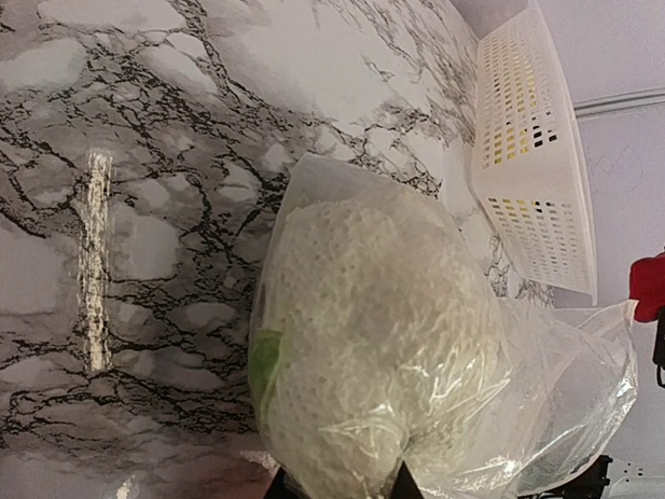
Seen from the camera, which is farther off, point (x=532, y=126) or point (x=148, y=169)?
point (x=532, y=126)
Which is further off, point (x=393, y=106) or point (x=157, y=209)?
point (x=393, y=106)
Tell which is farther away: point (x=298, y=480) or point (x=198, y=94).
point (x=198, y=94)
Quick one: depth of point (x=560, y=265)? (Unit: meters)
about 0.335 meters
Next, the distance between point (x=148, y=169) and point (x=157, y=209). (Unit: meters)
about 0.014 meters
